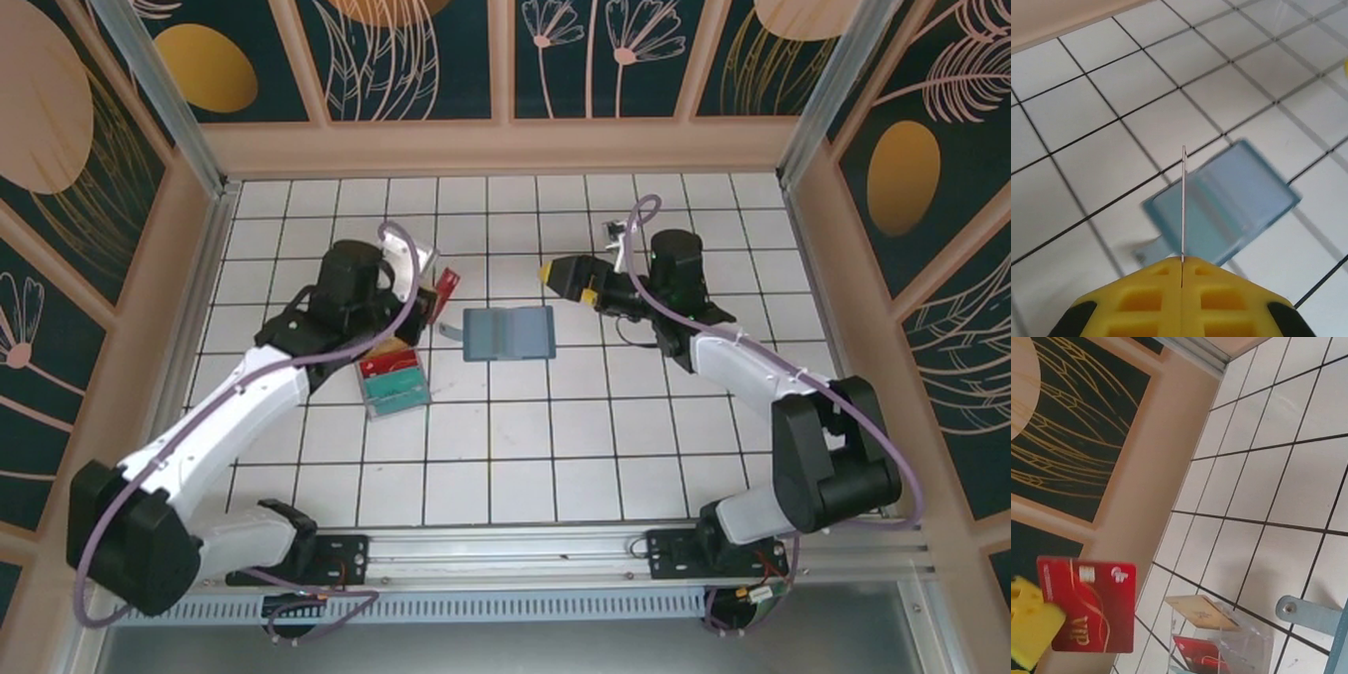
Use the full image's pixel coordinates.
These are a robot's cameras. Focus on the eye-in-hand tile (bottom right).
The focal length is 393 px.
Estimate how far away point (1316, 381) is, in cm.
46.3
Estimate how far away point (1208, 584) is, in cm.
51.4
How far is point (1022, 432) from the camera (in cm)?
66.9
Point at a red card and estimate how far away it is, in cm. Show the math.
Location: (1087, 605)
Opposite edges: (1055, 604), (1135, 608)
Size in pixels = √((1135 − 1055)² + (608 − 604)²) = 80 px
Physical size ≈ 4.7 cm
Depth = focal length × physical size / size in pixels = 393 × 4.7 / 80 = 23.1 cm
